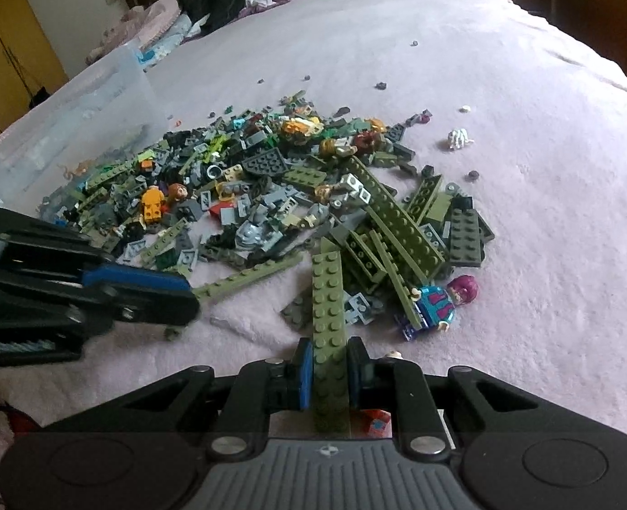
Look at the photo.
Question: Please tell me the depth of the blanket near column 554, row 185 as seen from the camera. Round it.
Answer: The scene depth at the blanket near column 554, row 185 is 22 centimetres.

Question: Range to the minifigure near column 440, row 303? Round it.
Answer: The distance between the camera and the minifigure near column 440, row 303 comes out to 16 centimetres.

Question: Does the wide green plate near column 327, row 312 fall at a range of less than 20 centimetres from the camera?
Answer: yes

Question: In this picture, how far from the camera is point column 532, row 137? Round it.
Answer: The camera sees point column 532, row 137 at a depth of 26 centimetres.

